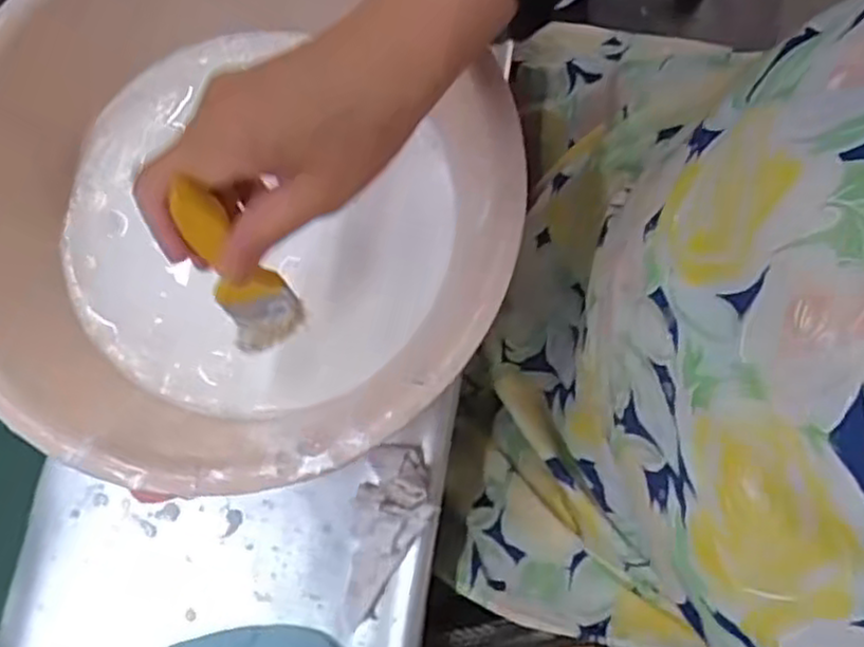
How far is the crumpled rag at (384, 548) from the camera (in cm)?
45.9
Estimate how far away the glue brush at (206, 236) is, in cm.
36.8
